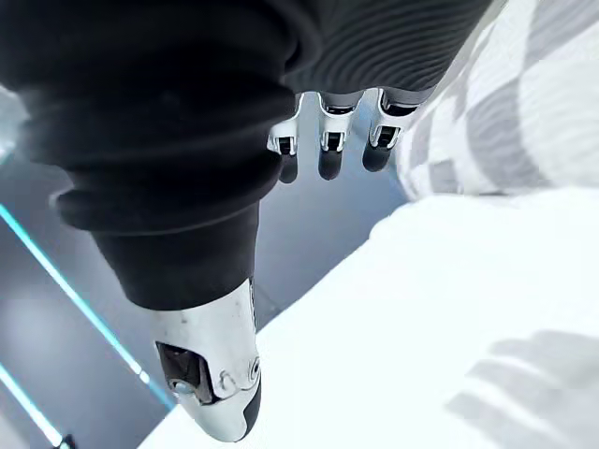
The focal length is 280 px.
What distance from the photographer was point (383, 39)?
7.0 centimetres

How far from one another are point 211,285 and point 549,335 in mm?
188

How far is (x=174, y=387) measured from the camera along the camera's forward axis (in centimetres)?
7.6

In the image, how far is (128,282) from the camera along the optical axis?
0.214 feet

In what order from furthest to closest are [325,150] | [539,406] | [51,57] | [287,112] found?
1. [325,150]
2. [539,406]
3. [287,112]
4. [51,57]

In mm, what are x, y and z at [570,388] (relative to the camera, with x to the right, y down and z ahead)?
(125, 69, 124)

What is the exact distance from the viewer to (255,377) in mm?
87

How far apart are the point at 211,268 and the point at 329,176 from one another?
179mm

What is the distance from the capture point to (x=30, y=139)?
4.8cm

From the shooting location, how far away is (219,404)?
0.258 feet

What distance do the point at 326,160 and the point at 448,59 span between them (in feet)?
0.415

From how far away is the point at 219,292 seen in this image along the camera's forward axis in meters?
0.069

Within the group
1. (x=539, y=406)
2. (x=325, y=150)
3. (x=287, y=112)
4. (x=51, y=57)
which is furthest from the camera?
(x=325, y=150)

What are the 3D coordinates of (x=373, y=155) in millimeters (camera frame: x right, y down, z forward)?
(57, -56, 198)

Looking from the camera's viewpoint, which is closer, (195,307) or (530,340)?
(195,307)

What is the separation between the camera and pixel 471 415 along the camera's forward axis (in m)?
0.147

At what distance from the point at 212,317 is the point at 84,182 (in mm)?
40

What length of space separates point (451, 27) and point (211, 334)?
3.83 inches

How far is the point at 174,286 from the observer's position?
64mm

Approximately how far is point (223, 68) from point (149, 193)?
0.084 ft

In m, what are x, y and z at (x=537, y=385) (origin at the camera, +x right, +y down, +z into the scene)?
(0.117, 0.072, 0.133)

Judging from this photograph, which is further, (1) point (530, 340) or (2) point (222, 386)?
(1) point (530, 340)

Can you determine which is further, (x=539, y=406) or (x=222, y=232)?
(x=539, y=406)
